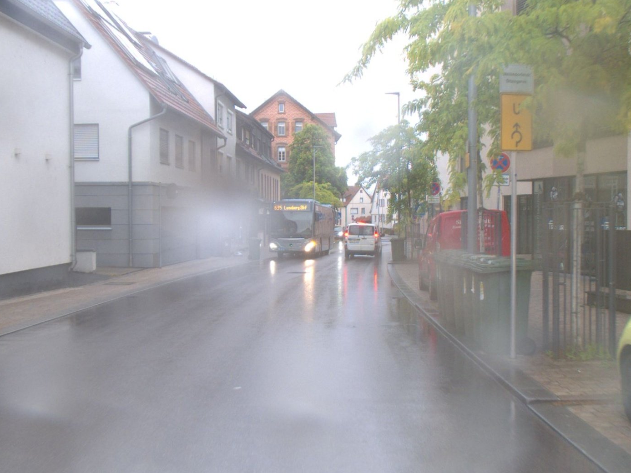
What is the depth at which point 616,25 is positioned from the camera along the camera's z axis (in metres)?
7.30

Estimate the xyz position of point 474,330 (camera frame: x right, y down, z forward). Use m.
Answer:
(2.06, 1.16, 9.53)

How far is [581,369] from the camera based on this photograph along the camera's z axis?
7.74 metres

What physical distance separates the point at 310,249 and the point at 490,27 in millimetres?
31975

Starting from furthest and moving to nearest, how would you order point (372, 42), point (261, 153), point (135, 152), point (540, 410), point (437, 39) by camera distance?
point (261, 153), point (135, 152), point (437, 39), point (372, 42), point (540, 410)

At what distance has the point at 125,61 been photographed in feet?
85.9

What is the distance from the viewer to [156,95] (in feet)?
85.6

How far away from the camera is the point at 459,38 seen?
8.27 m

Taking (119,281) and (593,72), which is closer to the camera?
(593,72)

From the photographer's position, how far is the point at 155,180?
87.8 ft

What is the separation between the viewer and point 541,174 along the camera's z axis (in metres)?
22.7

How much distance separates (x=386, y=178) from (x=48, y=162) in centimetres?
2042

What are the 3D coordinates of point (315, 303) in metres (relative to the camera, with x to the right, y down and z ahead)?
(-0.01, 1.32, 15.36)

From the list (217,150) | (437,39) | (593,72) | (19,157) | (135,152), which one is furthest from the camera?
(217,150)

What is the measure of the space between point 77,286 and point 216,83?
20.4 m

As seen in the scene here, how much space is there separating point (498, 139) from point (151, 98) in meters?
19.9

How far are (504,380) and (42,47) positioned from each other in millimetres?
13387

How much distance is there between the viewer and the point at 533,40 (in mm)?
7944

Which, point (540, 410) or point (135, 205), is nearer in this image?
point (540, 410)

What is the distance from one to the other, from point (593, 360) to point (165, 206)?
22065 mm

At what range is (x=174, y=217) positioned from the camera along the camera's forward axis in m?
29.7

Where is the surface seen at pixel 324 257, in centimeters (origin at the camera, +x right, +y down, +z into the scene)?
(48, 107, 3940)

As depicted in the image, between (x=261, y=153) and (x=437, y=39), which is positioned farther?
(x=261, y=153)
